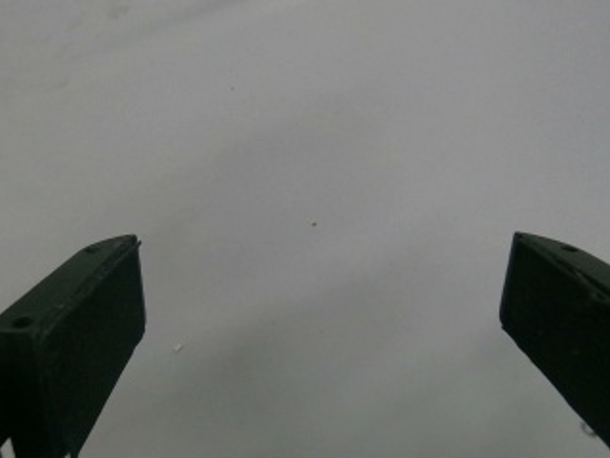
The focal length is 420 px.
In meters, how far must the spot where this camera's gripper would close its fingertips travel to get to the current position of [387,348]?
0.040

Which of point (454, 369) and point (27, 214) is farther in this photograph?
point (27, 214)

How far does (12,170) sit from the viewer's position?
0.166 m

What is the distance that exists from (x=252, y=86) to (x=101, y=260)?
0.125m

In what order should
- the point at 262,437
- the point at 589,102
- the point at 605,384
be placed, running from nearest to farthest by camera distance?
the point at 605,384
the point at 262,437
the point at 589,102

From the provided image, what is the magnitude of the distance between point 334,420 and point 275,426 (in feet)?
0.056

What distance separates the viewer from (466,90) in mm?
176

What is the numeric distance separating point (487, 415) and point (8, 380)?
11.7 centimetres

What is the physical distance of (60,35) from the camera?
0.676 feet

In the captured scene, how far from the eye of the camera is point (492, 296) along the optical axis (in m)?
0.136

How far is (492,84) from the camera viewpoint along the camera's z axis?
0.580 feet

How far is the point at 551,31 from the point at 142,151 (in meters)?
0.187

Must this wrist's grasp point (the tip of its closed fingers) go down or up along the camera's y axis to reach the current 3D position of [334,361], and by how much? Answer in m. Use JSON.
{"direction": "down", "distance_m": 0.033}

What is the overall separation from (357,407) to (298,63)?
14.4 centimetres

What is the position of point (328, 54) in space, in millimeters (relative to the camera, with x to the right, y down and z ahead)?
(11, -79, 189)

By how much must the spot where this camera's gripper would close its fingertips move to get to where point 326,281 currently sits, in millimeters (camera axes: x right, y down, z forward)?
(5, 10, 25)

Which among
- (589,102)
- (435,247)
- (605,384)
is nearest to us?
(605,384)

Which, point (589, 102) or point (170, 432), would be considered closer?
point (170, 432)

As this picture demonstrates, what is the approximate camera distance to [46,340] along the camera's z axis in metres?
0.059

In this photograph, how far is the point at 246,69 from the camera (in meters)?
0.188

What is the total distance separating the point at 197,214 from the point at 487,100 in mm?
125

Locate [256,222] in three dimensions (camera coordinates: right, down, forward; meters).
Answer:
(-0.018, -0.002, 0.150)

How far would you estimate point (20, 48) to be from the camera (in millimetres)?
203

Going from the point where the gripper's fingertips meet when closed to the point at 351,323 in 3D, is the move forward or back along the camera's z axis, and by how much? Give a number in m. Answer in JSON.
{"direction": "forward", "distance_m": 0.019}

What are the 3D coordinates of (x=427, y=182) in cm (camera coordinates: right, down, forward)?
(4.5, -1.7, 15.6)

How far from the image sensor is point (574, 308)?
0.253 ft

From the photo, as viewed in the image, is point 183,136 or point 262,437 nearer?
point 262,437
